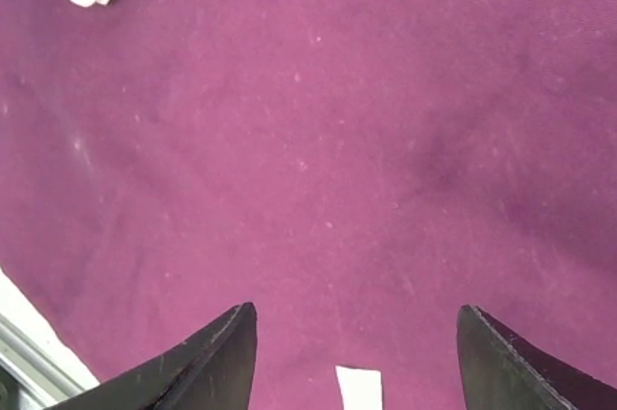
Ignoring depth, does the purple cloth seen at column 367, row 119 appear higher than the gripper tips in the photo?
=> Yes.
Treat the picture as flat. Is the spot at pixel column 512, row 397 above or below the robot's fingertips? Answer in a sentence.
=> In the picture, the spot at pixel column 512, row 397 is below the robot's fingertips.
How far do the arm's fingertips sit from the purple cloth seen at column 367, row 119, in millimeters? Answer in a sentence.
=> The separation between the fingertips and the purple cloth seen at column 367, row 119 measures 103 millimeters.
